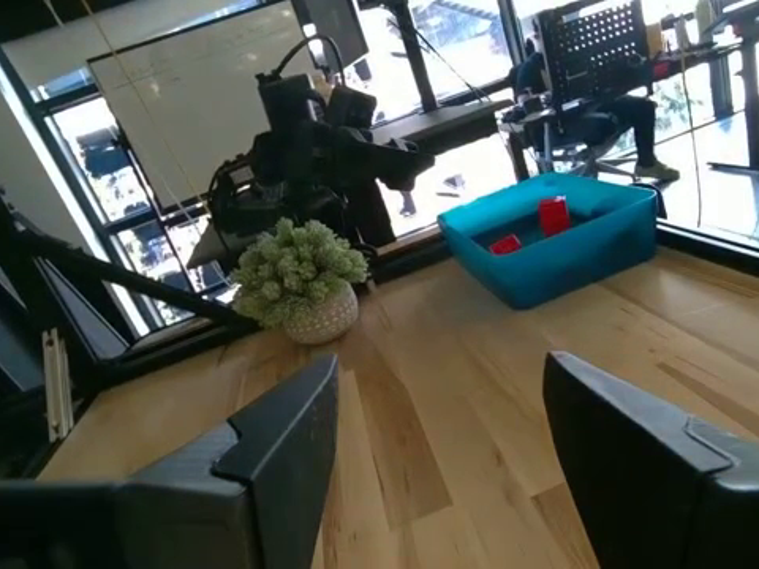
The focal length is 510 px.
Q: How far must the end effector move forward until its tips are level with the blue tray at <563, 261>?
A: about 39.6 cm
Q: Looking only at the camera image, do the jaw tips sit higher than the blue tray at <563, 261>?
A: nope
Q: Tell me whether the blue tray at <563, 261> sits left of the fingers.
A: nope
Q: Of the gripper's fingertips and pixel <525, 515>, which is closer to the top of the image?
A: the gripper's fingertips
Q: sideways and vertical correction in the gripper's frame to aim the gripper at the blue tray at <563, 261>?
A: right: 15.6 cm, down: 10.2 cm
